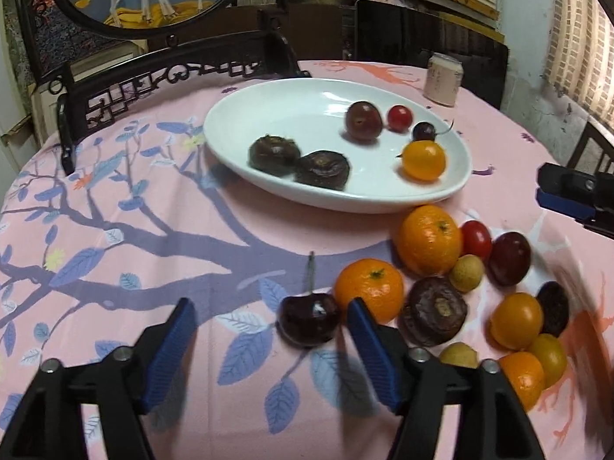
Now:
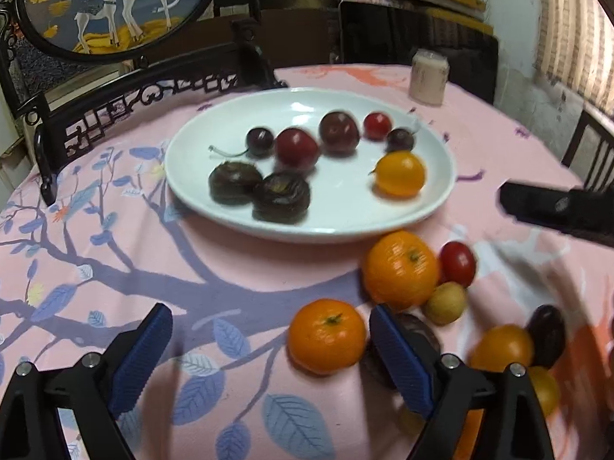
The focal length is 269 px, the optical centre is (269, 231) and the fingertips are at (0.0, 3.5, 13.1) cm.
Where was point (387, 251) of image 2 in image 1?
[420, 220]
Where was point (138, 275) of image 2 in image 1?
[177, 237]
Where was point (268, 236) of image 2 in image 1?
[314, 203]
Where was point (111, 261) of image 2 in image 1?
[145, 225]
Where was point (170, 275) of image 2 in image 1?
[212, 237]
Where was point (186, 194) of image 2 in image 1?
[232, 159]
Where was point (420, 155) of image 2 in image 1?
[441, 145]
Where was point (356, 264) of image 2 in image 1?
[388, 235]
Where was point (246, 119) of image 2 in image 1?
[276, 102]
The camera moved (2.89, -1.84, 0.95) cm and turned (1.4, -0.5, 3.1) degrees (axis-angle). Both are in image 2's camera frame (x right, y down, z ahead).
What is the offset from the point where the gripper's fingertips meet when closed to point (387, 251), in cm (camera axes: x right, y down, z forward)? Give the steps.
In image 1: (420, 220)
Lens distortion: too large to triangulate
Estimated depth ≈ 13.0 cm
Right of the camera ≈ 6.1 cm
Down from the camera ≈ 1.0 cm
From the fingertips = (right, down, depth) - fingertips = (6.1, 1.0, 13.0) - (0.0, 3.5, 13.1) = (6.1, -2.5, -0.1) cm
Between the fingers? no
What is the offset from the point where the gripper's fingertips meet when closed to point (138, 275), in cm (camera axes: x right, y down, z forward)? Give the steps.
In image 1: (177, 237)
Lens distortion: too large to triangulate
Estimated depth ≈ 17.0 cm
Right of the camera ≈ -9.2 cm
Down from the camera ≈ 3.1 cm
From the fingertips = (right, down, depth) - fingertips = (-9.2, 3.1, 17.0) - (0.0, 3.5, 13.1) = (-9.2, -0.4, 3.9) cm
Between the fingers? no
